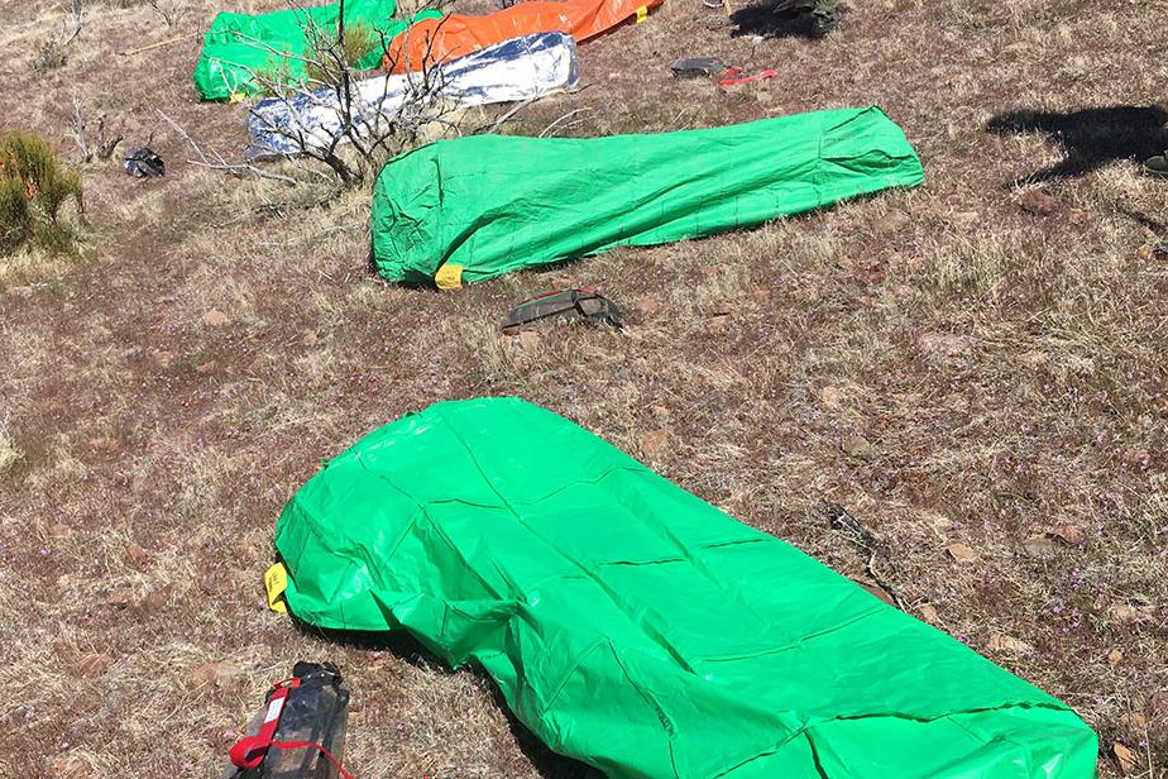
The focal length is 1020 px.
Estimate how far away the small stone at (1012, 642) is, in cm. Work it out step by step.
Opposite edges: (988, 641), (1032, 649)
Actual span ≈ 17.0 cm
Apparent span = √((1032 - 988)² + (649 - 641)²) = 45 px
Depth = focal length · actual span / apparent span = 1020 · 17.0 / 45 = 385.3 cm
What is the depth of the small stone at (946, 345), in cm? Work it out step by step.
Opposite edges: (919, 341), (971, 345)
Actual span ≈ 29.0 cm
Apparent span = √((971 - 919)² + (345 - 341)²) = 52 px
Depth = focal length · actual span / apparent span = 1020 · 29.0 / 52 = 568.8 cm
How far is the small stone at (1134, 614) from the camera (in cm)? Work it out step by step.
Opposite edges: (1108, 612), (1152, 612)
Actual span ≈ 17.1 cm
Apparent span = 1152 - 1108 = 44 px
Depth = focal length · actual span / apparent span = 1020 · 17.1 / 44 = 396.4 cm
